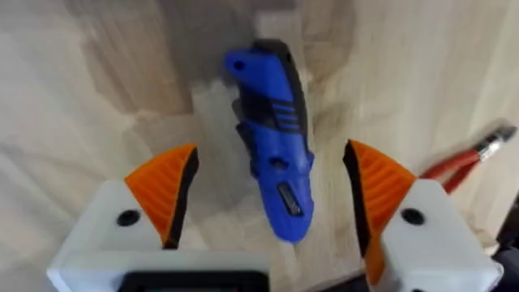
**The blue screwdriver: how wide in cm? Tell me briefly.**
Looks like 4.8 cm.

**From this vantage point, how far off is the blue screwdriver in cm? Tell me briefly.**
About 22.1 cm.

